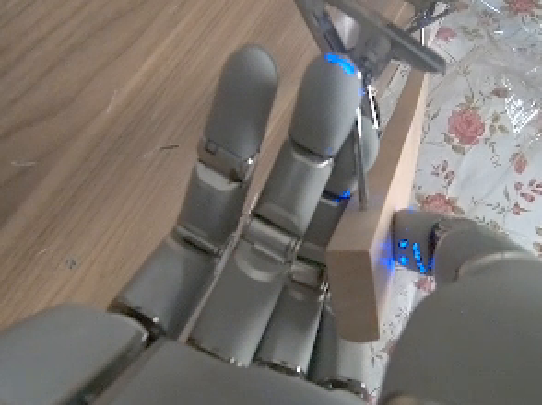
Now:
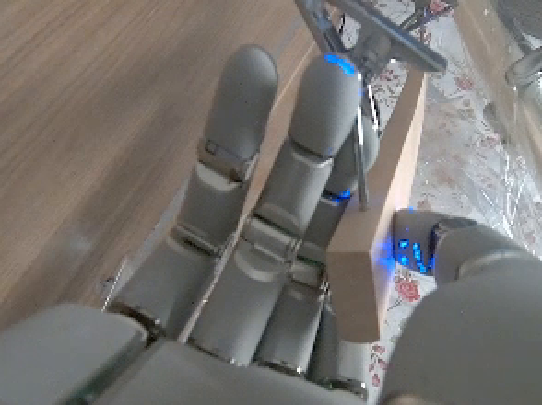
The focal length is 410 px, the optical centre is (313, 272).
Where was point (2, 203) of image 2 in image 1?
[187, 149]
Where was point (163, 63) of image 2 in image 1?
[293, 26]
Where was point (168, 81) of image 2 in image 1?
[295, 42]
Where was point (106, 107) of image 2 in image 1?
hidden
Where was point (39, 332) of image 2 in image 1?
on the gripper
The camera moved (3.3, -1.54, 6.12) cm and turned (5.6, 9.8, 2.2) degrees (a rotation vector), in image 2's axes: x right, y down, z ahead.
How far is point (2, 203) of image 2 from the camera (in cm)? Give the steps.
Match in image 1: (187, 149)
Lens distortion: small, but non-square pixels can throw off triangulation
Depth ≈ 25.4 cm
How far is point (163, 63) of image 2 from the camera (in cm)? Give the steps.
Match in image 1: (293, 26)
Lens distortion: small, but non-square pixels can throw off triangulation
Depth ≈ 36.2 cm
